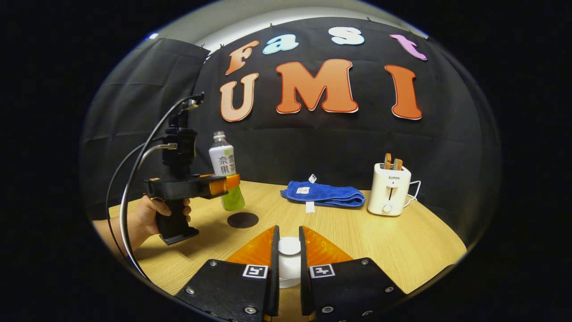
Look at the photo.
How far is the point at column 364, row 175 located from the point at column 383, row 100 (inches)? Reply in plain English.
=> approx 14.4 inches
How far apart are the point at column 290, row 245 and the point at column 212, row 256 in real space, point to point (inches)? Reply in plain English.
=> I'd say 8.5 inches.
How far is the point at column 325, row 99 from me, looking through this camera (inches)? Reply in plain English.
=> Looks like 20.6 inches.
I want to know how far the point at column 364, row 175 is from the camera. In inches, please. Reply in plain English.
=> Close to 21.3 inches.
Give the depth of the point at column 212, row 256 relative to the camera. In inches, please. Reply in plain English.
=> The depth is 7.9 inches.
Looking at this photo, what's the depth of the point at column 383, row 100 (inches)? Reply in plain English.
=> 16.6 inches, roughly.
